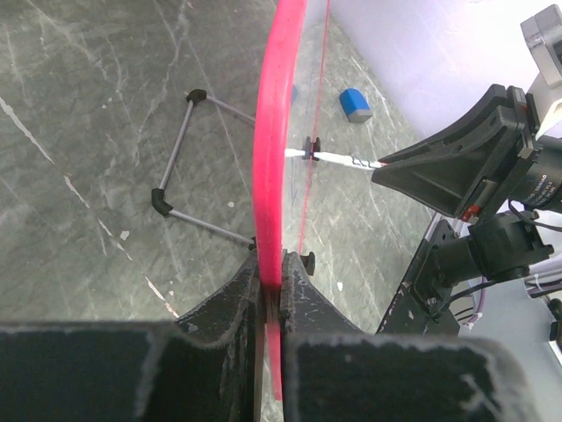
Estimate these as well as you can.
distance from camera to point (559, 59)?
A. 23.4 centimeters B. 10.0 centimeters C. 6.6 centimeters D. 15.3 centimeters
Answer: A
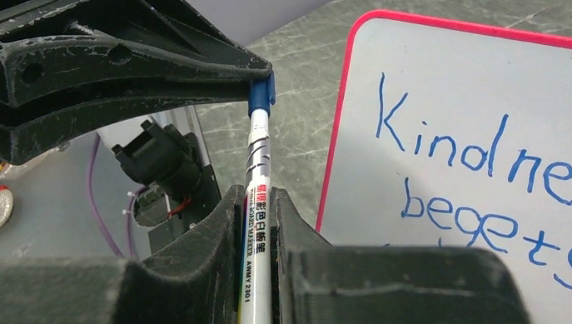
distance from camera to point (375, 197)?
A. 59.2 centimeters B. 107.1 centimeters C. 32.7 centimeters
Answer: C
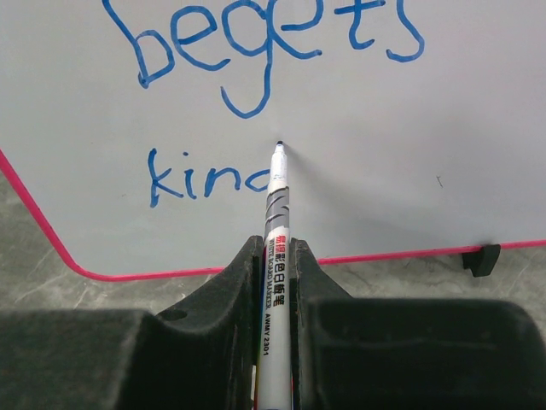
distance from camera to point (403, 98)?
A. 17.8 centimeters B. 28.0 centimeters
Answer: A
